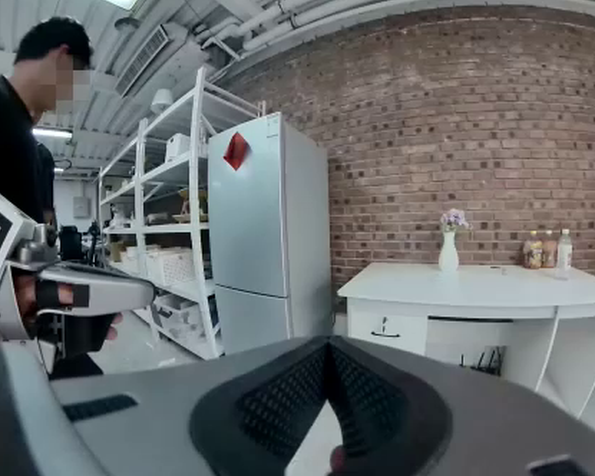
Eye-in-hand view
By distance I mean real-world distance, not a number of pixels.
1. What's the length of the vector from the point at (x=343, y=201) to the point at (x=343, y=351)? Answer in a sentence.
The estimated distance from the point at (x=343, y=351) to the point at (x=343, y=201) is 138.7 centimetres.
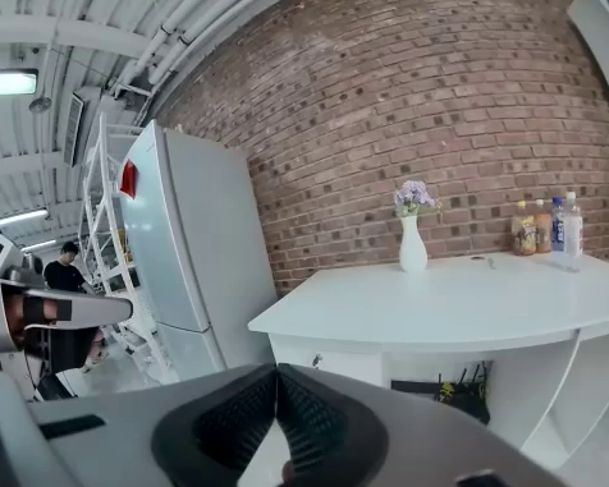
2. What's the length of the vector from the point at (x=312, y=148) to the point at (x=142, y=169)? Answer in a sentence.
The estimated distance from the point at (x=142, y=169) to the point at (x=312, y=148) is 78.1 centimetres.
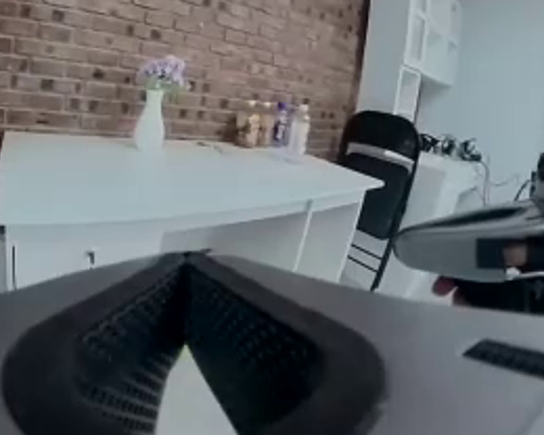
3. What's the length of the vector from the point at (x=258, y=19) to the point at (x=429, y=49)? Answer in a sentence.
The estimated distance from the point at (x=429, y=49) to the point at (x=258, y=19) is 133.4 centimetres.
